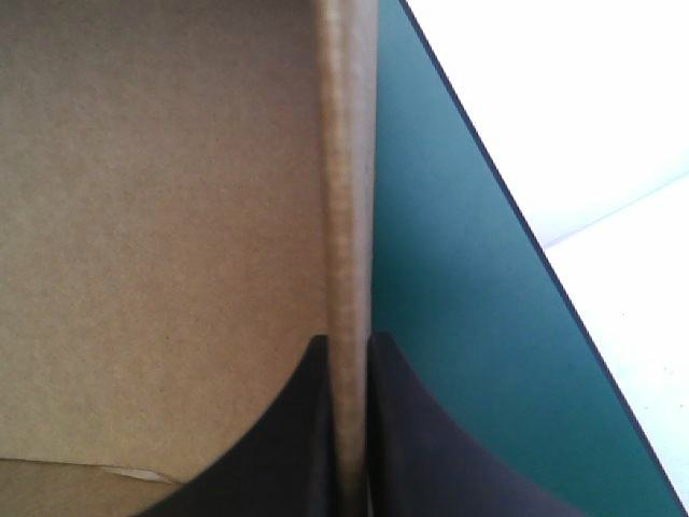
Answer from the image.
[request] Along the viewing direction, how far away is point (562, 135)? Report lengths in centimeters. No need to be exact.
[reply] I'd estimate 29 centimeters.
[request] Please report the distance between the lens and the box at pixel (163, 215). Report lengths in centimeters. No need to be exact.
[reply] Somewhere near 18 centimeters.
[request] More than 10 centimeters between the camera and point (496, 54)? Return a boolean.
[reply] True
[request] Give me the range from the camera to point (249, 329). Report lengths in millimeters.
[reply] Close to 183 millimeters.
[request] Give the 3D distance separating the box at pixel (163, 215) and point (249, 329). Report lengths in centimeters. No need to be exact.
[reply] Best guess: 5 centimeters.
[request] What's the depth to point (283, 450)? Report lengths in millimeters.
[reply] Its depth is about 75 millimeters.
